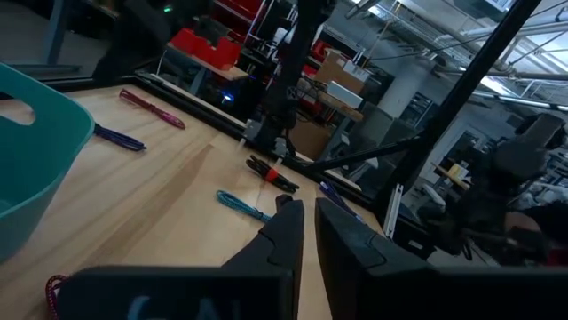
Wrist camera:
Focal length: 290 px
(1) Point x=352, y=105 is how far from the camera, in feet?
Solution: 7.3 ft
(2) What is the depth value of point x=187, y=99, in feet?
Solution: 2.6 ft
(3) depth of point x=383, y=36
In feet, please.
Solution: 16.0 ft
(4) Point x=352, y=105 is how far from point x=187, y=99, in feet?
Solution: 5.4 ft
(5) Depth to point x=391, y=14, please. In feet, please.
Solution: 15.7 ft
(6) As seen in the photo, which lies farther from the camera: point x=390, y=276 or point x=436, y=72?
Solution: point x=436, y=72
(7) How far does the camera sit from point x=422, y=114, in feet?
Solution: 16.4 ft
